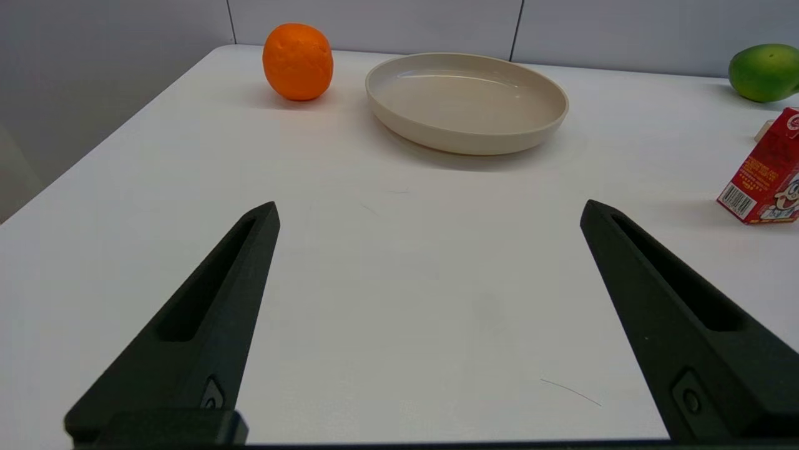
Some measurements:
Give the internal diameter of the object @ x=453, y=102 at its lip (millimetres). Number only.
201
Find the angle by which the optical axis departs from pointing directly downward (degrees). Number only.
49
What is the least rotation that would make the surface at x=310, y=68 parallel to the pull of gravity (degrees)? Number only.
4
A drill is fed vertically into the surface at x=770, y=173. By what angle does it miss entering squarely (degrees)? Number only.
88
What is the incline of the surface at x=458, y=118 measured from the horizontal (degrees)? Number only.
1
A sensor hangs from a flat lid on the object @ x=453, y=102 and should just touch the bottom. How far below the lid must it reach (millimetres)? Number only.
28
